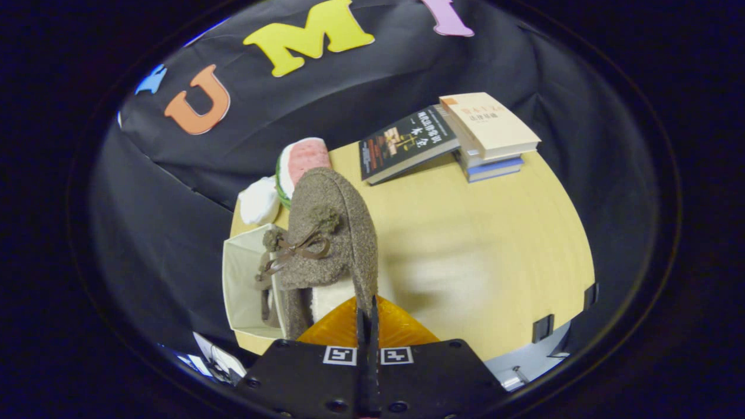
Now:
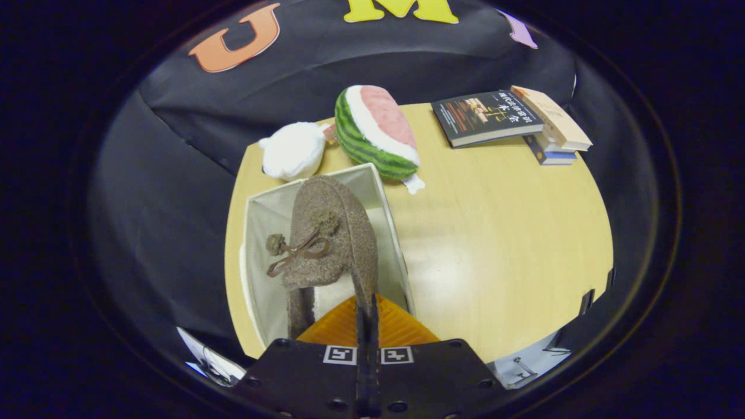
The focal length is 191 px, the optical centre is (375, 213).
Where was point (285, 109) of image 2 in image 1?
[261, 162]
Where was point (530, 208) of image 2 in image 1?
[444, 235]
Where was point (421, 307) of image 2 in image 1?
hidden
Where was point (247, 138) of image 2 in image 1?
[241, 185]
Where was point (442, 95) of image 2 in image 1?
[384, 125]
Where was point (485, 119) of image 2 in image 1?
[395, 151]
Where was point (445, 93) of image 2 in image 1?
[387, 122]
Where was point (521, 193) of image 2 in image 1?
[434, 220]
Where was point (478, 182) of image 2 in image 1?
[387, 215]
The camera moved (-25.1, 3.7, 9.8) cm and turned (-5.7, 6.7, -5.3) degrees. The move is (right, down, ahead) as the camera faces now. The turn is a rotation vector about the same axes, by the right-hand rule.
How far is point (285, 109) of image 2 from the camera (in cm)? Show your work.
Match in image 1: (261, 162)
Lens distortion: too large to triangulate
Depth ≈ 52.1 cm
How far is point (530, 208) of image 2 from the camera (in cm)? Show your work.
Match in image 1: (444, 235)
Lens distortion: too large to triangulate
Depth ≈ 32.3 cm
